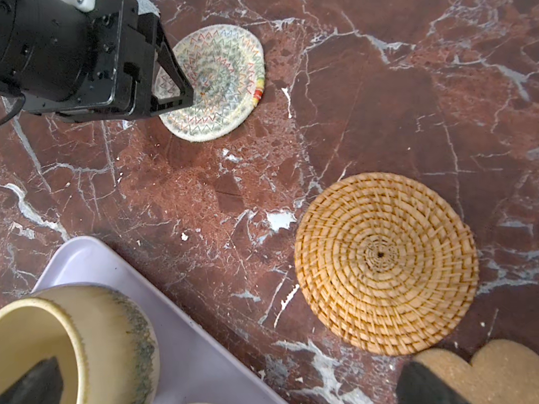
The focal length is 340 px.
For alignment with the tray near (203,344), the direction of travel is left.
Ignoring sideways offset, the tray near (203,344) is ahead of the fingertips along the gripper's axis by 4.2 in.
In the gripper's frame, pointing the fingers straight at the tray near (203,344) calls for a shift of 0.5 in to the left and 4.7 in down.
